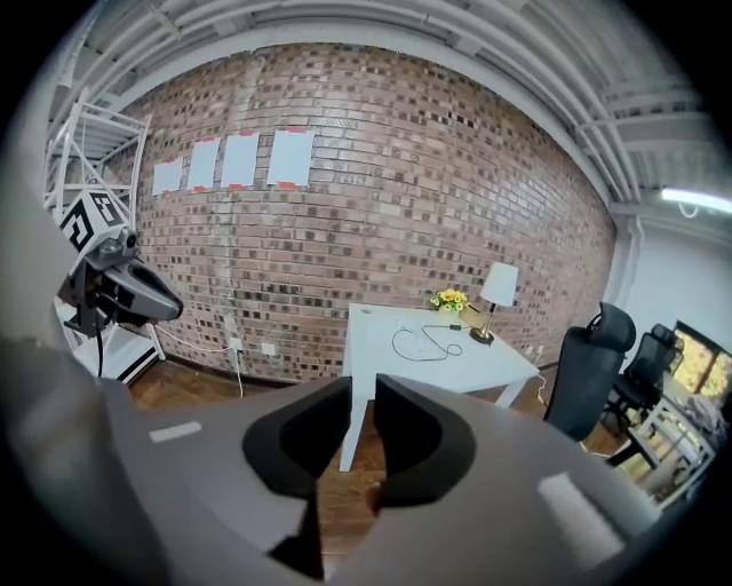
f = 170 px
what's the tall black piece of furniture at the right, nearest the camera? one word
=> chair
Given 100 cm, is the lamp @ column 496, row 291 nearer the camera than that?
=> yes
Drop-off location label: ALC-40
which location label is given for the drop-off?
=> ALC-40
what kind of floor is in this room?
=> It's a brown wood-look floor.
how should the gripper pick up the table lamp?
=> by its stem, not the shade
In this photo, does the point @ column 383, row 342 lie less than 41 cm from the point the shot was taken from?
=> no
